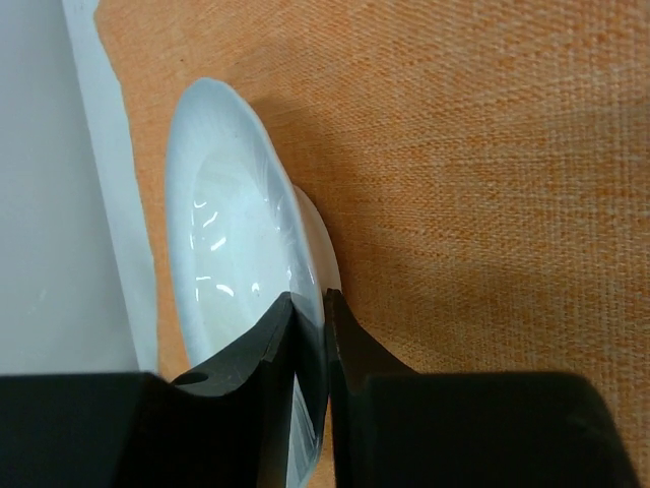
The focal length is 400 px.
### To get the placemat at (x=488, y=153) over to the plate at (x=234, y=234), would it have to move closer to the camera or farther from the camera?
Farther.

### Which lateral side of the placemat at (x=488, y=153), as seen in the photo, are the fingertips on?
Left.

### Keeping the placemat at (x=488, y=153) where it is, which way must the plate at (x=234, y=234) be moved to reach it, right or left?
Right.

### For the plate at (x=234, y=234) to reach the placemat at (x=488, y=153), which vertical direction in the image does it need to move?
Up.

